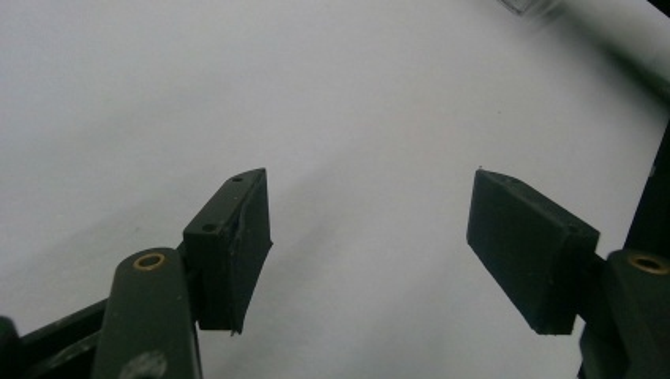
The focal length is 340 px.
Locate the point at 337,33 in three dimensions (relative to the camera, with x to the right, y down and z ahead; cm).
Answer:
(0.1, -10.3, 22.6)

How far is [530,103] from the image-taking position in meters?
0.256

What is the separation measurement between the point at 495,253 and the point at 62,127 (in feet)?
0.579

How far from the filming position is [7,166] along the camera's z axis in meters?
0.134

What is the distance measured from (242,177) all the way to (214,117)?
0.279 feet

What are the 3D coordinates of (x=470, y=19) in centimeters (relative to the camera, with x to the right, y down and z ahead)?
(11.2, -14.1, 28.2)

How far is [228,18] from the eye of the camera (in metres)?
0.204

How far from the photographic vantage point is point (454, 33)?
0.267m

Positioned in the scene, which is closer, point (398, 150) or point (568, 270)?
point (568, 270)

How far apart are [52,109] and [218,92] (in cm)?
7.1

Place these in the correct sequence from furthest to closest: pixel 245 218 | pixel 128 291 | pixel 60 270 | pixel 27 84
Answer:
pixel 27 84, pixel 60 270, pixel 245 218, pixel 128 291

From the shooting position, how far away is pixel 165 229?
0.464ft

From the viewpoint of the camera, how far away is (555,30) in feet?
1.043

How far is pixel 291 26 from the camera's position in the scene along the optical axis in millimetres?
216

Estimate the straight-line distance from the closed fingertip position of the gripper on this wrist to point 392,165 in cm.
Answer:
8.4

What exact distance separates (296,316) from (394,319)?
0.146ft

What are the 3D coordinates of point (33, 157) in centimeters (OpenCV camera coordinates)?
(-12.3, -1.3, 13.9)

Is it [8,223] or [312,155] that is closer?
[8,223]

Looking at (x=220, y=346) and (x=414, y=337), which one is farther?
(x=414, y=337)

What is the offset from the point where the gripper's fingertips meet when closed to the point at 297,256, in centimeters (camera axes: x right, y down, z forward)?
(-2.6, 2.8, 4.2)

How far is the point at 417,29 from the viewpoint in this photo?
0.255 metres

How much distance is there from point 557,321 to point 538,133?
0.204 metres

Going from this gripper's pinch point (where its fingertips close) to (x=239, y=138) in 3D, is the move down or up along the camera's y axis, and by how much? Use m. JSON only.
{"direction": "up", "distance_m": 0.028}

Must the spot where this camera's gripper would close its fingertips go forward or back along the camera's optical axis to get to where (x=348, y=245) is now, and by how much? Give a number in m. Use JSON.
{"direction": "forward", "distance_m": 0.051}

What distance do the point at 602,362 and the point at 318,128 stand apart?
0.499 ft

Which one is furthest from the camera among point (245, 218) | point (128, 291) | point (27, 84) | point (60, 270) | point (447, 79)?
point (447, 79)

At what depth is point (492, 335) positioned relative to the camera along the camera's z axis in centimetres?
16.4
